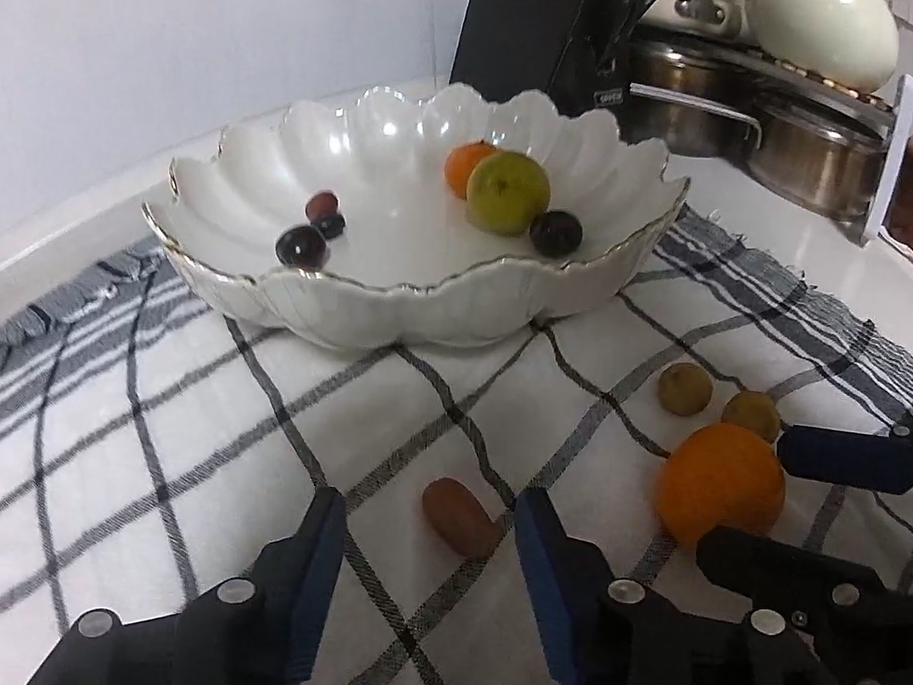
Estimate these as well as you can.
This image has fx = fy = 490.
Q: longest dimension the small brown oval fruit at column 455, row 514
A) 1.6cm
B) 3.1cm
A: B
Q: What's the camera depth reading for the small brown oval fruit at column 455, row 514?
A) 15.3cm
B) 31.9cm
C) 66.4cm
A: A
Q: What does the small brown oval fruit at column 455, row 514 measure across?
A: 1.6cm
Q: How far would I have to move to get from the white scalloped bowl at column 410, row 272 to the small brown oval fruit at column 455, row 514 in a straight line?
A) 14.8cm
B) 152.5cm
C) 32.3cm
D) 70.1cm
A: A
